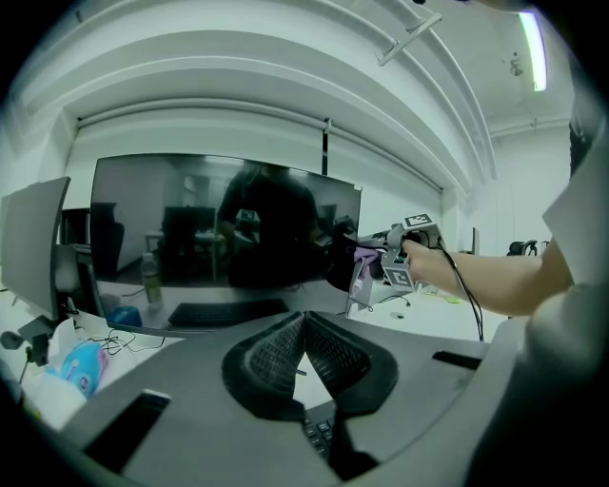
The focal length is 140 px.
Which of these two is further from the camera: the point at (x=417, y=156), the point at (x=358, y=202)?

The point at (x=417, y=156)

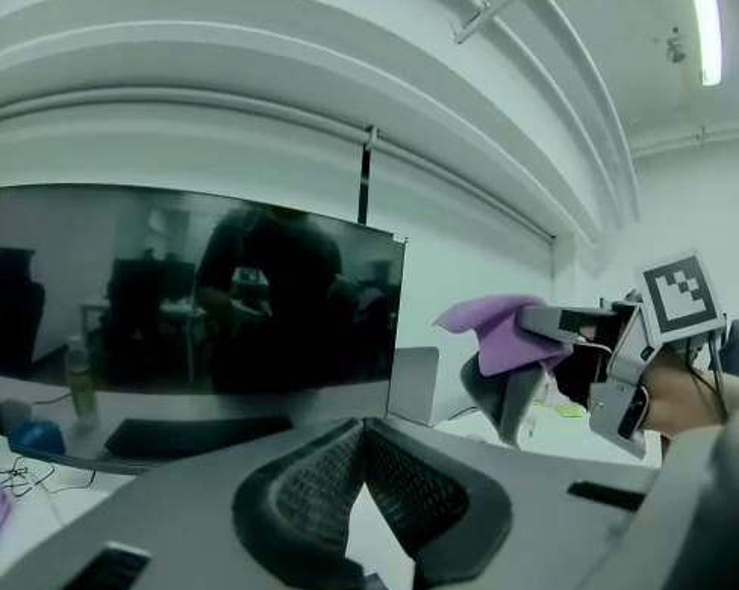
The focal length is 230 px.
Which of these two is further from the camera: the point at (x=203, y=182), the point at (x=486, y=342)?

The point at (x=203, y=182)

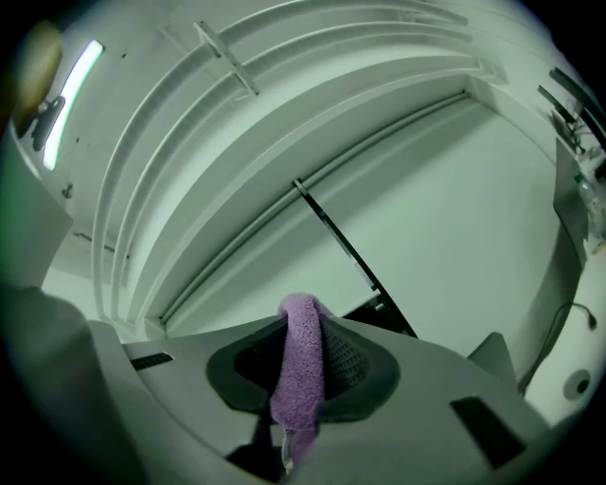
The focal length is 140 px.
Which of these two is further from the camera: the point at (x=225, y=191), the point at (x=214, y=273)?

The point at (x=214, y=273)

